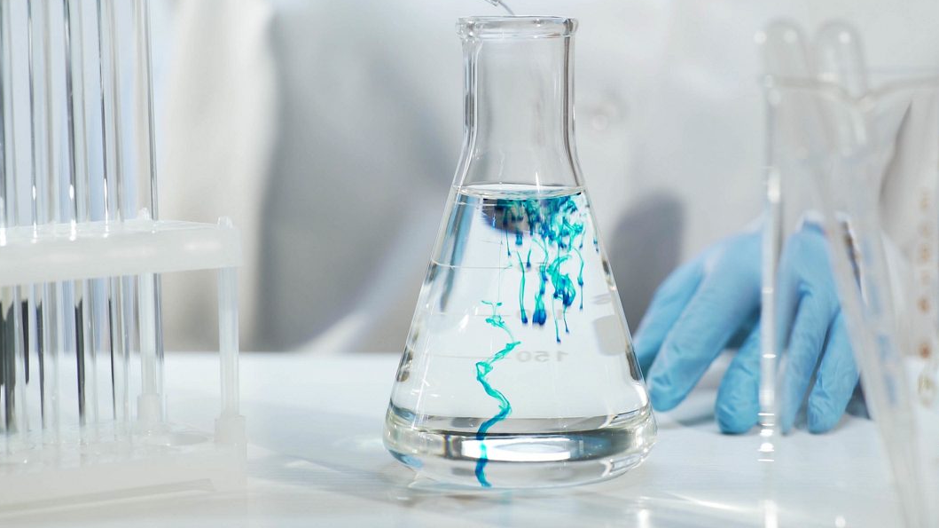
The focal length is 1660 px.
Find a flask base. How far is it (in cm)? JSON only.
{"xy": [520, 450], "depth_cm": 51.7}
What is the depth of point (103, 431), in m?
0.554
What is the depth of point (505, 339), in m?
0.530
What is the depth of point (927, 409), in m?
0.467
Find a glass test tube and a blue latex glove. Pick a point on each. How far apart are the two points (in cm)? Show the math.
Glass test tube: at (84, 183), depth ≈ 55.8 cm
Blue latex glove: at (734, 314), depth ≈ 66.3 cm
Difference in the image plane ≈ 23.6 cm
Depth difference = 66.3 - 55.8 = 10.5 cm
Total distance = √(difference in the image plane² + depth difference²) = √(23.6² + 10.5²) = 25.8 cm
